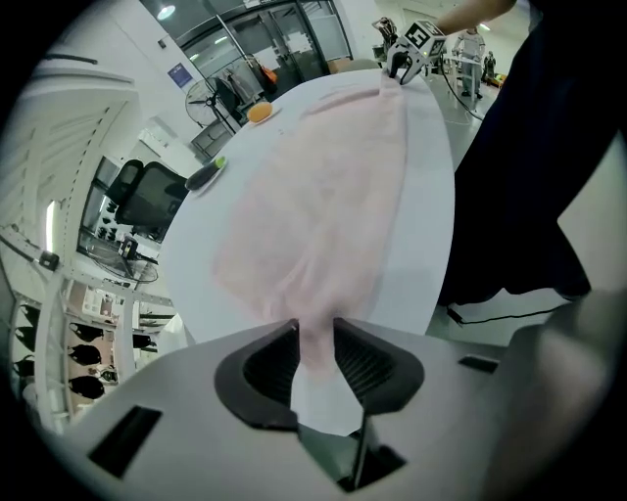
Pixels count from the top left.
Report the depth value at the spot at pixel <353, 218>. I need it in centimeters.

14.3 cm, roughly.

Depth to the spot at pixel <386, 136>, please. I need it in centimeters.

Depth: 17.9 cm.

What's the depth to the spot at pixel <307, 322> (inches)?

Somewhere near 4.7 in.

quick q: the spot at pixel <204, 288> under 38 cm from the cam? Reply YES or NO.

YES.

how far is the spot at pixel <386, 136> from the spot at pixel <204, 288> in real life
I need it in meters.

~0.365 m

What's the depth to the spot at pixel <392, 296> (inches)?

4.1 in from the camera.

